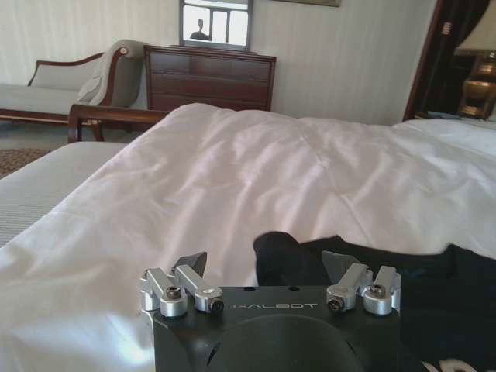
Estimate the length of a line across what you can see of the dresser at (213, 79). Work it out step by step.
Real size ≈ 114.1 cm
Edge pixels: (146, 78), (273, 81)
Apparent size = √((273 - 146)² + (81 - 78)²) = 127 px
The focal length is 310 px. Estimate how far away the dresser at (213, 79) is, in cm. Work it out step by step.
Distance from the camera = focal length · real size / apparent size = 310 · 114.1 / 127 = 278.5 cm
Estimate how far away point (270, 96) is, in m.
2.861
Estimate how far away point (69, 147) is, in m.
1.252
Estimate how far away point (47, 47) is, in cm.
304.2
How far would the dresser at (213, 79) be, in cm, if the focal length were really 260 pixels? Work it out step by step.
Distance from the camera = focal length · real size / apparent size = 260 · 114.1 / 127 = 233.6 cm
